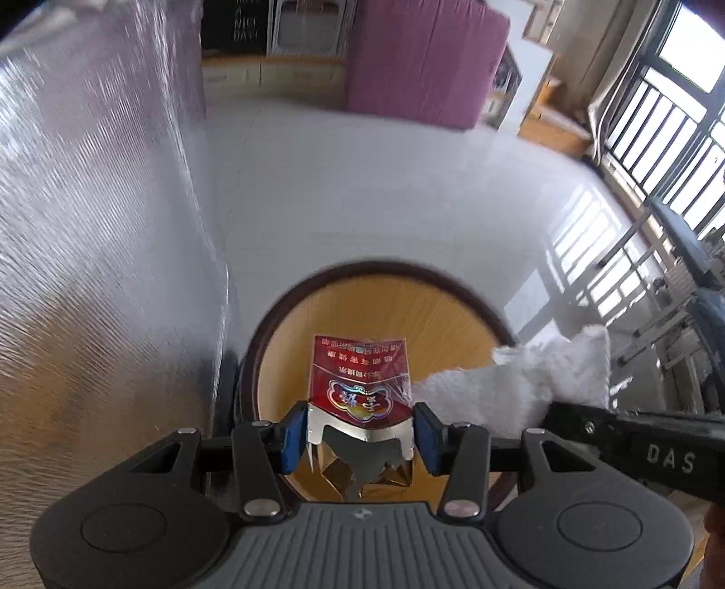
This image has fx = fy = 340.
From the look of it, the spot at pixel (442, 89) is 132.6 cm from the camera.
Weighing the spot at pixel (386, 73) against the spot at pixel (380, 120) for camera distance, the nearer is the spot at pixel (386, 73).
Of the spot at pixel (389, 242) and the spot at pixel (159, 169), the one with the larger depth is the spot at pixel (389, 242).
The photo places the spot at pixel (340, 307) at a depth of 32.7 cm.
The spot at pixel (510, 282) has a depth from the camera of 104.6 cm.
